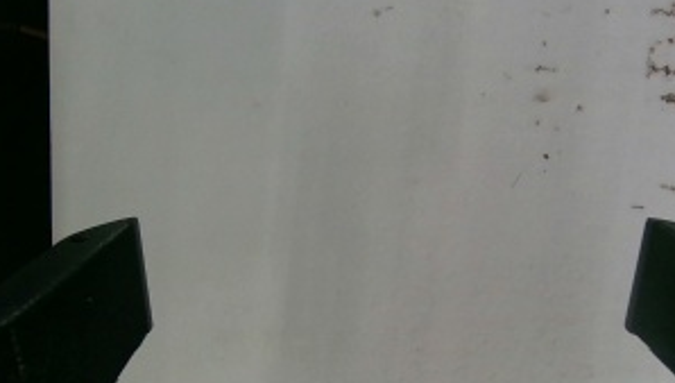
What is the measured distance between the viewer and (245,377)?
0.622 feet

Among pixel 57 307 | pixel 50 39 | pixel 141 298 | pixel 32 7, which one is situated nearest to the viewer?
pixel 57 307

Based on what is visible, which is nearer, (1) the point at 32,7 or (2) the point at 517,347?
(2) the point at 517,347

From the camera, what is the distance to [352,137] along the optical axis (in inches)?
7.25

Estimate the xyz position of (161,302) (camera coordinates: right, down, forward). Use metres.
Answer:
(-0.067, 0.043, 0.187)

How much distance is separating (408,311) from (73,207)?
0.133m

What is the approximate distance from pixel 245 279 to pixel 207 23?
3.78 inches

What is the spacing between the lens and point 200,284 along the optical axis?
0.187m

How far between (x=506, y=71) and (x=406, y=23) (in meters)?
0.041

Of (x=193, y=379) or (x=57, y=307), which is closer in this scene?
(x=57, y=307)

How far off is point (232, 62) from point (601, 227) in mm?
153

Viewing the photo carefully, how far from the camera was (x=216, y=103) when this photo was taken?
0.600 feet

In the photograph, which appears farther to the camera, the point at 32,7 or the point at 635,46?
the point at 32,7

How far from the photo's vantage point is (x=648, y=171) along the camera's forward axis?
18.5cm

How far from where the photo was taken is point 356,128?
0.184 meters

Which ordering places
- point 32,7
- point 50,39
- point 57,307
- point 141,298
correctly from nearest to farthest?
point 57,307, point 141,298, point 50,39, point 32,7

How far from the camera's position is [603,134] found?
0.605 feet

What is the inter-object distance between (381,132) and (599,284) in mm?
103

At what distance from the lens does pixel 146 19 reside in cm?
18.1

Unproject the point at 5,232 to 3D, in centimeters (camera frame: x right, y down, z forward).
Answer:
(-18.3, 2.3, 27.0)

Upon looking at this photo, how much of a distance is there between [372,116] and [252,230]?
0.203 ft

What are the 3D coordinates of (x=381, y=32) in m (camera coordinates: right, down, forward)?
(0.016, -0.058, 0.182)

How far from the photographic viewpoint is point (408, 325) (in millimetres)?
189
